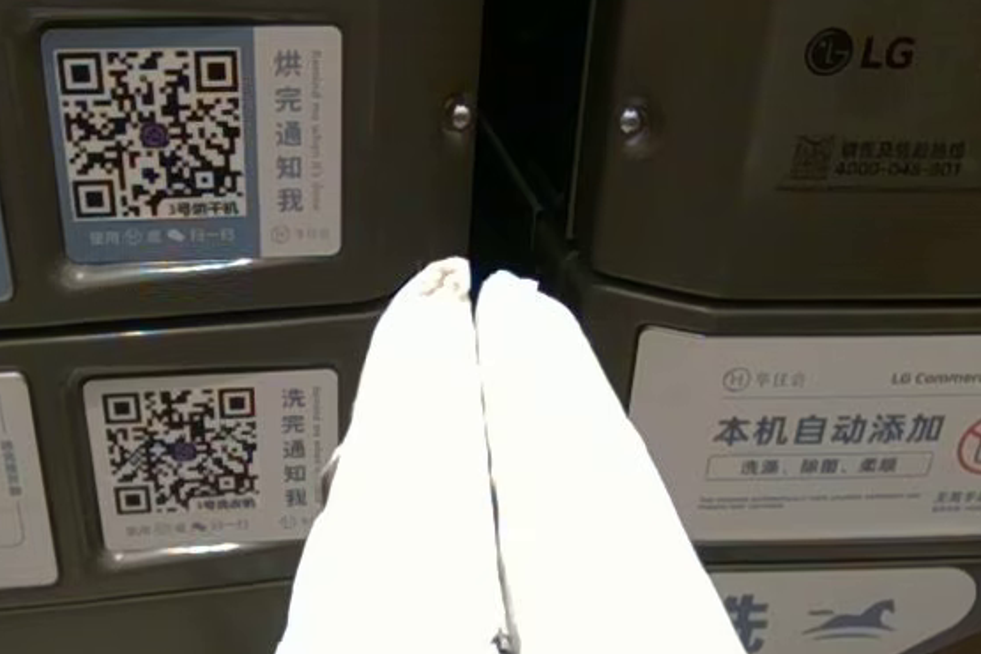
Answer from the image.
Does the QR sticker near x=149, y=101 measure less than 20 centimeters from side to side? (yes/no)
yes
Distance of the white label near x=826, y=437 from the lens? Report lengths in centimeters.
49.3 centimeters
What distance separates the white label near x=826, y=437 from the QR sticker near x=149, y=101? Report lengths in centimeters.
31.0 centimeters
